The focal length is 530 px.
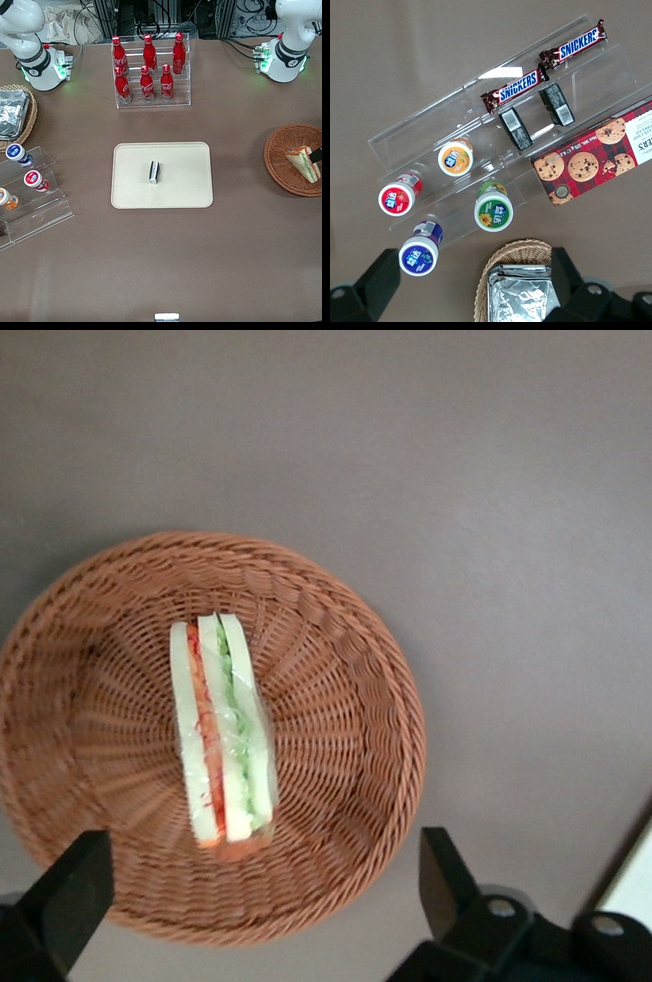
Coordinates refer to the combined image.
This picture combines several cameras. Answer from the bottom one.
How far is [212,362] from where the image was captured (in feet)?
1.167

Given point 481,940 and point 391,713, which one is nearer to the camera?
point 481,940

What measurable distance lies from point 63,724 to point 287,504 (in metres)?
0.228

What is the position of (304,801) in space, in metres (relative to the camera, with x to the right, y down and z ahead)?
(-0.016, 0.112, 0.403)

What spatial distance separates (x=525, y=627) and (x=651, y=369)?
194mm

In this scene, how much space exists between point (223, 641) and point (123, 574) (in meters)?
0.075

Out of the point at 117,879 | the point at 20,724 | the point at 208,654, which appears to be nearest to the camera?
the point at 208,654

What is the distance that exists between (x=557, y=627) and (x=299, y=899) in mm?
278

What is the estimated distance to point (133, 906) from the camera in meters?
0.384

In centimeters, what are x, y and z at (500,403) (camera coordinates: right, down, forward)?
(12.0, -17.4, 36.2)

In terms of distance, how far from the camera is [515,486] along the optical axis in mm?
372

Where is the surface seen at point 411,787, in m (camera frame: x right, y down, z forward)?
(0.058, 0.089, 0.354)

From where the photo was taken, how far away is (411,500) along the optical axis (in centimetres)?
37.3

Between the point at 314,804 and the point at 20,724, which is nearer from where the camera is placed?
the point at 20,724

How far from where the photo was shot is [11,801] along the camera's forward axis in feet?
1.170

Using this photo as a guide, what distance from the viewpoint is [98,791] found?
1.313ft

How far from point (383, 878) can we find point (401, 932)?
0.055m

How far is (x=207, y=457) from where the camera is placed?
36.7 centimetres

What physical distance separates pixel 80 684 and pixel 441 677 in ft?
0.875

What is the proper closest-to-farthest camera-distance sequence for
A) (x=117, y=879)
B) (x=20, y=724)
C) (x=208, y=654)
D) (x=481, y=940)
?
(x=481, y=940) < (x=208, y=654) < (x=20, y=724) < (x=117, y=879)

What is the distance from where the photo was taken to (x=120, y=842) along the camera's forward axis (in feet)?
1.317

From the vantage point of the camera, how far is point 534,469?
37.0 centimetres
